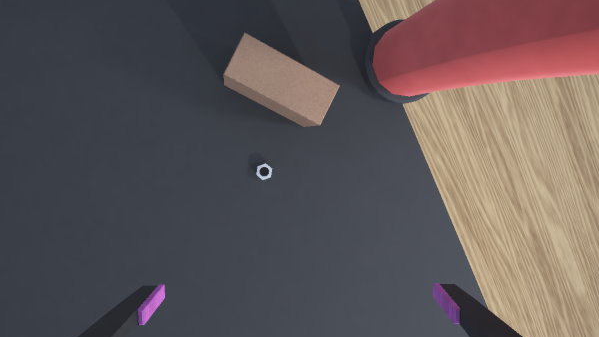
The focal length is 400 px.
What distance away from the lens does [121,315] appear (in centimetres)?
12.6

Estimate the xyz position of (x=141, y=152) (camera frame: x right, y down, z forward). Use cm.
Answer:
(-16.5, -1.7, 41.7)

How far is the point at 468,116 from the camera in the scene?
1317 millimetres

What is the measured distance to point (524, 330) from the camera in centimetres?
142.3

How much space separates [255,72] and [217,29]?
10.4cm

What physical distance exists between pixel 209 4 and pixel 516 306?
1.46m

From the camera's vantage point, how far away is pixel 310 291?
46.3 centimetres

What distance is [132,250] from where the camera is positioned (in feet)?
1.39

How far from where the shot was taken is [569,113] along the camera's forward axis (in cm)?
138.3

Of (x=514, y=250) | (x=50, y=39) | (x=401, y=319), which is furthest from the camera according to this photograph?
(x=514, y=250)

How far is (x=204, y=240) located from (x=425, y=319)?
0.932ft

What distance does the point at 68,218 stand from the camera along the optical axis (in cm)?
41.0

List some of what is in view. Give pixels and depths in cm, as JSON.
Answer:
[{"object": "nut", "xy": [269, 171], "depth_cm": 43.4}, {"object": "box", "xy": [279, 82], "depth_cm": 35.6}]

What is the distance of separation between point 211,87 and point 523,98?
125.6 centimetres

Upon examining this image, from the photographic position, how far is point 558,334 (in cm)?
145.0

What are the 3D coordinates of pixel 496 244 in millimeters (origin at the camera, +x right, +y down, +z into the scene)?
(671, 259, 1375)

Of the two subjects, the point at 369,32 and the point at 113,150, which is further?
the point at 369,32

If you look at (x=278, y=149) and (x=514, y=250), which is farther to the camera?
(x=514, y=250)
